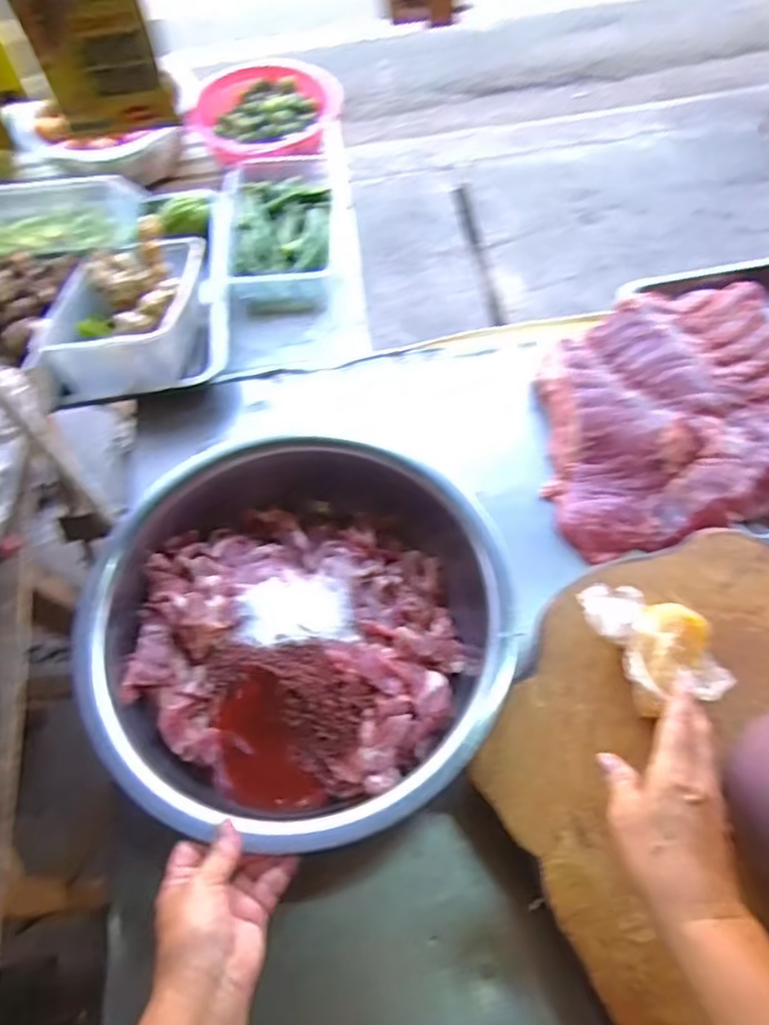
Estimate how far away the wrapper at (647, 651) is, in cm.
55.2
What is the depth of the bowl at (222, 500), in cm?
61.5
